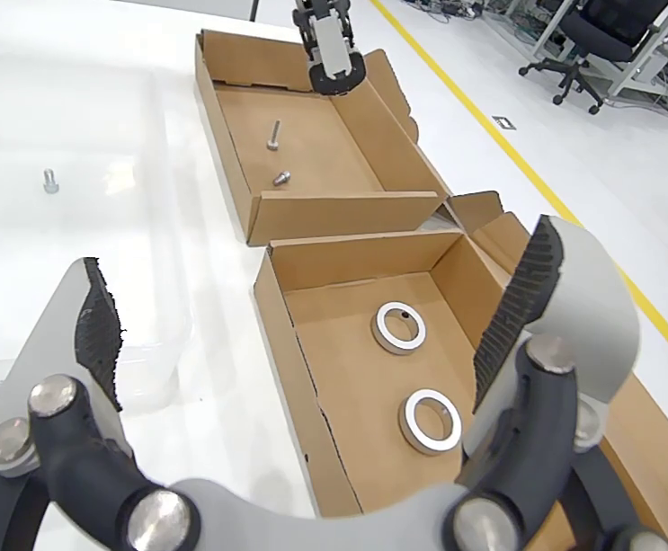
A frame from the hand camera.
please estimate depth for point (330, 139)
Measure in meters. Use a full sentence.
The distance from the camera to point (330, 139) is 0.589 meters.
please estimate depth for point (536, 473)
Measure in meters. Use a full sentence.
The distance from the camera to point (536, 473) is 0.067 meters.
please estimate depth for point (306, 195)
Measure in meters. Use a full sentence.
The distance from the camera to point (306, 195) is 0.402 meters.
please estimate depth for point (415, 263)
Measure in meters. Use a full sentence.
The distance from the camera to point (415, 263) is 0.462 meters.
please estimate depth for point (464, 119)
Measure in meters. Use a full sentence.
The distance from the camera to point (464, 119) is 2.344 meters.
please estimate depth for point (613, 11)
Measure in meters. Use a full sentence.
The distance from the camera to point (613, 11) is 2.789 meters.
